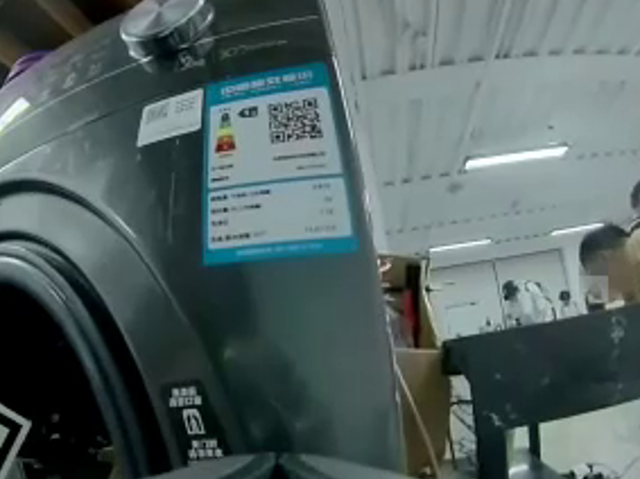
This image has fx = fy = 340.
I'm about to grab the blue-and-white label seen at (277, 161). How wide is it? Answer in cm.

6.6

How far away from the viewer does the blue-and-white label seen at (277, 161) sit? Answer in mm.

155

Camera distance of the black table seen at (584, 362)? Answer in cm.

41.0

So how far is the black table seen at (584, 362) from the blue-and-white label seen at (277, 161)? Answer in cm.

55.7

